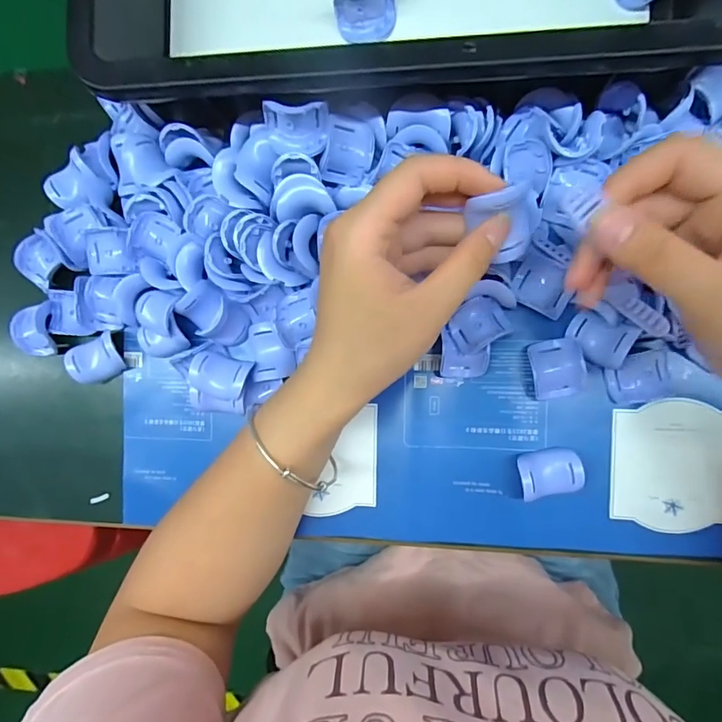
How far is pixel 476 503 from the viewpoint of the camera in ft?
1.05

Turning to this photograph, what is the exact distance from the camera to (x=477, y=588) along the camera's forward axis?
1.154 ft

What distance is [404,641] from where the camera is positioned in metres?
0.24

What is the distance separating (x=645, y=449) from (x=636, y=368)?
0.168 ft

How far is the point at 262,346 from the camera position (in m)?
0.31

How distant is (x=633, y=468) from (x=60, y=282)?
0.41 m

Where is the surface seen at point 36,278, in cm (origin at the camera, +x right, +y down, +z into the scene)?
(-23.1, -5.7, 33.3)

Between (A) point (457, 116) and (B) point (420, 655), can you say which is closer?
(B) point (420, 655)

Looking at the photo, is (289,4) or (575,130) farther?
(289,4)

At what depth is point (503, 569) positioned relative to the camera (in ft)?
1.22

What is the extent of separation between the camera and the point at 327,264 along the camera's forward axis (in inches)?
8.49

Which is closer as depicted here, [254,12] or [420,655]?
[420,655]

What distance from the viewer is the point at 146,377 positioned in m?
0.33

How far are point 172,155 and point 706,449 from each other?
384mm

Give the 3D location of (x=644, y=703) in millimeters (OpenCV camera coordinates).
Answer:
(132, 160, 204)

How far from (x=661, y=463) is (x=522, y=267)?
0.15 metres

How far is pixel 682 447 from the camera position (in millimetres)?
285

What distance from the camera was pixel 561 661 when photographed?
0.23 meters

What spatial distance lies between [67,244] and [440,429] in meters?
0.28

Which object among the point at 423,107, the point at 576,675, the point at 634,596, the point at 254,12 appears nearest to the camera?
the point at 576,675

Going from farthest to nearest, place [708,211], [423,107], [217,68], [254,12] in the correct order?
1. [254,12]
2. [423,107]
3. [217,68]
4. [708,211]

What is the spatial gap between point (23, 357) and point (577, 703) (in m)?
0.41

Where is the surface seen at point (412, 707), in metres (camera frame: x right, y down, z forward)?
(0.023, 0.155, 0.194)
